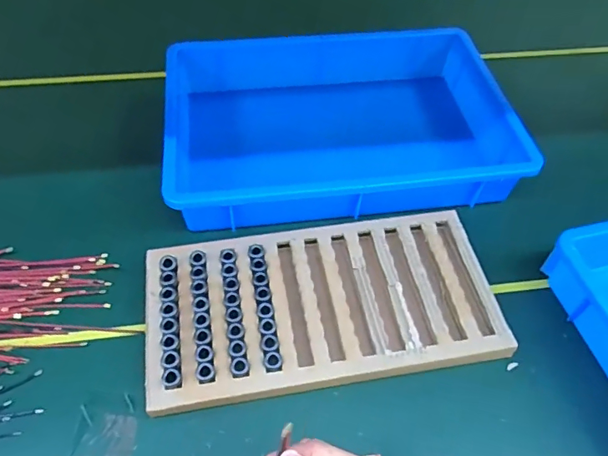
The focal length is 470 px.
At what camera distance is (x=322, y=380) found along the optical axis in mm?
446

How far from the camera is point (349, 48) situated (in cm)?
68.3

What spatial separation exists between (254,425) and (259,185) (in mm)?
306

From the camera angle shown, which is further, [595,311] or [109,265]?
[109,265]

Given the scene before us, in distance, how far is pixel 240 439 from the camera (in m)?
0.431

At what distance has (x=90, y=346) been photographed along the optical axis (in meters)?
0.472

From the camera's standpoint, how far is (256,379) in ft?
1.453

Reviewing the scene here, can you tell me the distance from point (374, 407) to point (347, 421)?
2.9 centimetres

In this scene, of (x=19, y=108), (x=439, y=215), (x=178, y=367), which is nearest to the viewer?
(x=178, y=367)

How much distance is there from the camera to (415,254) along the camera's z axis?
0.522m

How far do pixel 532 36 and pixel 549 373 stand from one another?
0.801 metres

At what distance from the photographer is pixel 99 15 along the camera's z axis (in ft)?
3.461

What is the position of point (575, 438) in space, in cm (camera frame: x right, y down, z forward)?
(25.7, 19.9, 44.7)

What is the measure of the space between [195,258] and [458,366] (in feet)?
0.952

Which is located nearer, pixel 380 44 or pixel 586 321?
pixel 586 321

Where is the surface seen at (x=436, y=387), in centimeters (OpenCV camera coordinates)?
(12.8, 15.5, 45.7)

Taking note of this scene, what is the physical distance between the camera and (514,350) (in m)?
0.478

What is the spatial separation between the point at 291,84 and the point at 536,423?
53.2 centimetres

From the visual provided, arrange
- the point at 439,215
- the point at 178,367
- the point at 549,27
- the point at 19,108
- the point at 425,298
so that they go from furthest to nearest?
the point at 549,27 → the point at 19,108 → the point at 439,215 → the point at 425,298 → the point at 178,367

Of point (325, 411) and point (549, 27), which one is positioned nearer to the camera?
point (325, 411)

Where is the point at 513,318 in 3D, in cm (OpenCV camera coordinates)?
(22.3, 9.7, 50.5)

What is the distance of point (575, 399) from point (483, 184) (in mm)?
243

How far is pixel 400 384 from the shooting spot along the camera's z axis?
0.454 metres
